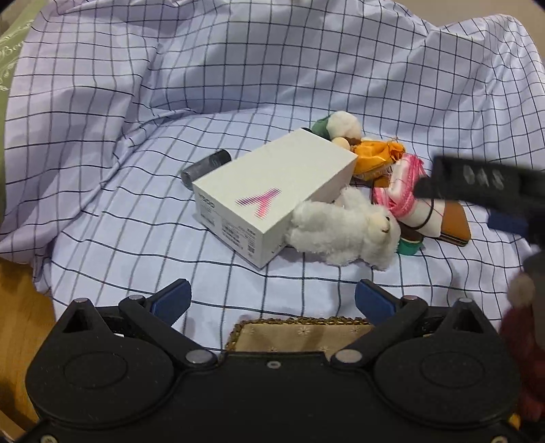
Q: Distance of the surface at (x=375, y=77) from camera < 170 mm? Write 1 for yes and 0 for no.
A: 0
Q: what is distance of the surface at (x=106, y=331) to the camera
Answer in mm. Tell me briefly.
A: Roughly 62 mm.
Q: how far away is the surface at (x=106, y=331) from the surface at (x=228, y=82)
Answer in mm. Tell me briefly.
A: Just about 437 mm.
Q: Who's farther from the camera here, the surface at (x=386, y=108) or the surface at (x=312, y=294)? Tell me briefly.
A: Farther: the surface at (x=386, y=108)
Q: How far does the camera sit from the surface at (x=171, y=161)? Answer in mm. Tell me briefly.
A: Depth: 332 mm.
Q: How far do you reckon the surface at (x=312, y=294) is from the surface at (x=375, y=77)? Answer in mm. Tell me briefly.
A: Roughly 404 mm in a straight line.
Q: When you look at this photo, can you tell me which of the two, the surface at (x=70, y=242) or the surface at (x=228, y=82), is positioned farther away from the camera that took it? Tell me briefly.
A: The surface at (x=228, y=82) is further away.
